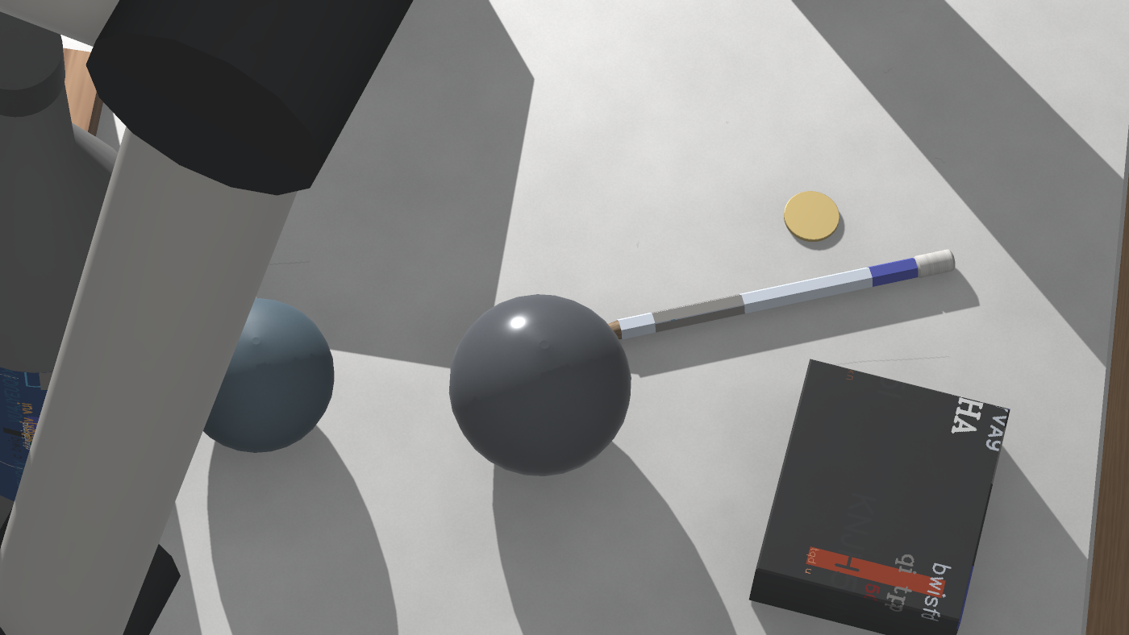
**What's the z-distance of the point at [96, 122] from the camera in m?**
1.70

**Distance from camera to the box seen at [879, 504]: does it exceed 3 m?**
nope

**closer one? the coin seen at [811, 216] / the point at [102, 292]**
point at [102, 292]

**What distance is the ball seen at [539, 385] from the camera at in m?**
1.60

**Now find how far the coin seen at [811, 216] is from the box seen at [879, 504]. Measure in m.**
0.14

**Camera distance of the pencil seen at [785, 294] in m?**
1.68

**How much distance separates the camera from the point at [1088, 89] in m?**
1.74

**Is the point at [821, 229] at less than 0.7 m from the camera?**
nope

